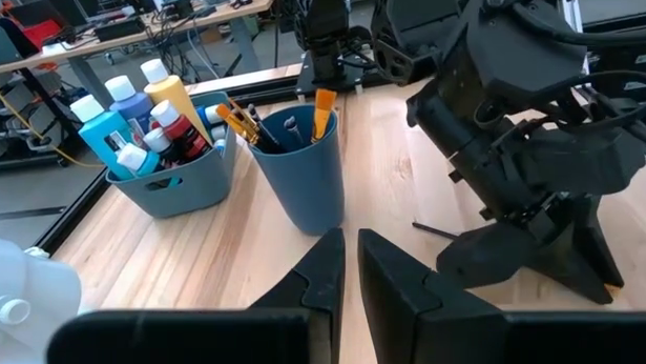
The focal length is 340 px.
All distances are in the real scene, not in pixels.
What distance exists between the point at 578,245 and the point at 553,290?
42mm

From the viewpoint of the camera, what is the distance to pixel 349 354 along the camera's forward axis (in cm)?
26.7

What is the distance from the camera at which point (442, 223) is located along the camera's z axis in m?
0.351

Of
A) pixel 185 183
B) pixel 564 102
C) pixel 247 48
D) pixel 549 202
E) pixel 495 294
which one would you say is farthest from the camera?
pixel 247 48

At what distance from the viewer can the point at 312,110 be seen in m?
0.339

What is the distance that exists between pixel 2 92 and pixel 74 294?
2.741 meters

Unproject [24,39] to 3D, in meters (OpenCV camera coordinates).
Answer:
(-1.780, -0.849, 2.010)

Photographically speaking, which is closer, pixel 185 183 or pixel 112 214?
pixel 185 183

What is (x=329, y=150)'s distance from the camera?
0.305 metres

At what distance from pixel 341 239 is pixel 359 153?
0.386 m

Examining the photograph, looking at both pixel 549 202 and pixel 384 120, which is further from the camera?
pixel 384 120

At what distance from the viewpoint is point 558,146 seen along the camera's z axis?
22.3 centimetres

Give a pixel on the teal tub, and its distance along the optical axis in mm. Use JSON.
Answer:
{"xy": [171, 175], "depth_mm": 400}

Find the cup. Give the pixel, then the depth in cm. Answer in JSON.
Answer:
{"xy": [296, 175], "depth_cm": 30.4}

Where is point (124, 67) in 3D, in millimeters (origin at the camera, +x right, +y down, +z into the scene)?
(-2298, -1319, 3904)

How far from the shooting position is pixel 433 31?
10.70 inches

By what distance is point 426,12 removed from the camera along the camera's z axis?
0.272 m

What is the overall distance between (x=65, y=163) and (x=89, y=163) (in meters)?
0.227

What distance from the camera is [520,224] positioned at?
239mm
